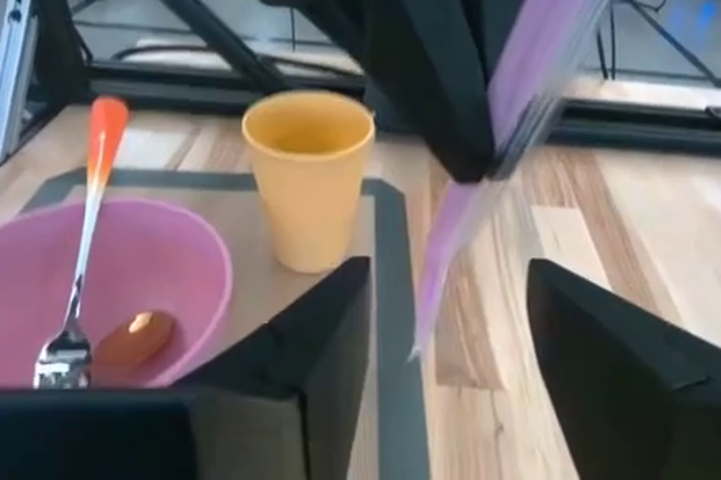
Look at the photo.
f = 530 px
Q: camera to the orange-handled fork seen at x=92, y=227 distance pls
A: 294 millimetres
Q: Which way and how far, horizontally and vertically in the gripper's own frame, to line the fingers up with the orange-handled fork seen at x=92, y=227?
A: left 183 millimetres; down 68 millimetres
